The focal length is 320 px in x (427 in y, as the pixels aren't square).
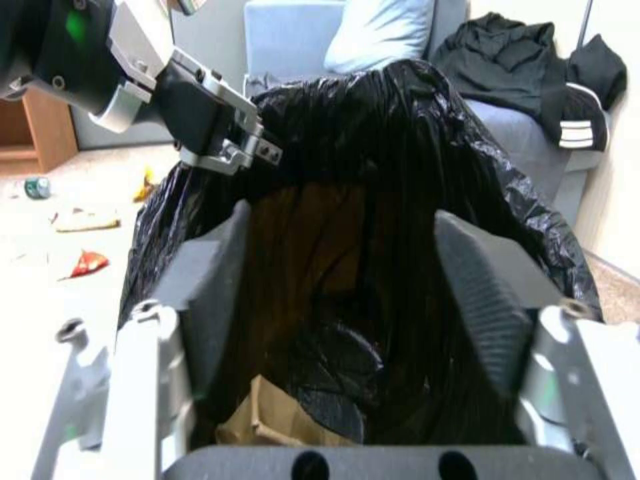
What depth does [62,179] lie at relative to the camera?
140.0 centimetres

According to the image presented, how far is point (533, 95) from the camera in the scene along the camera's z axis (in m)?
0.718

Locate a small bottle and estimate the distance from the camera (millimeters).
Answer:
[37,186], 1186 millimeters

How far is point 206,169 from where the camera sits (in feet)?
0.695

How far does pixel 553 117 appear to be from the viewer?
69.9cm

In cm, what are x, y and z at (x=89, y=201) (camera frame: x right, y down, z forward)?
(-86.3, -11.2, 120.3)

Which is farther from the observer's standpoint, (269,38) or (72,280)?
(269,38)

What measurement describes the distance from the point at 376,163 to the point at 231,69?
5.974 ft

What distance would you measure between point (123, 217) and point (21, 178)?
0.754 m

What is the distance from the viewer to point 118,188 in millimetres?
1311

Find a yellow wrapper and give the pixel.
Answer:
(144, 194)

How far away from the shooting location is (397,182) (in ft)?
0.840

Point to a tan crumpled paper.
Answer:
(277, 420)

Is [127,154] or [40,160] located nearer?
[40,160]

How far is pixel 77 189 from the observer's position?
1295 mm

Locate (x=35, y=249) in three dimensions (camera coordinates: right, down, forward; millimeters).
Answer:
(-802, 18, 907)

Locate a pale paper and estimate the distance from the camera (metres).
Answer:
(84,218), 1.043 metres

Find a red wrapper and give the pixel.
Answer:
[87,263]

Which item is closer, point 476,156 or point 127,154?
point 476,156

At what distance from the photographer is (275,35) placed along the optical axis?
1667 millimetres

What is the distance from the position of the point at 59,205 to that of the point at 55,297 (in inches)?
23.28
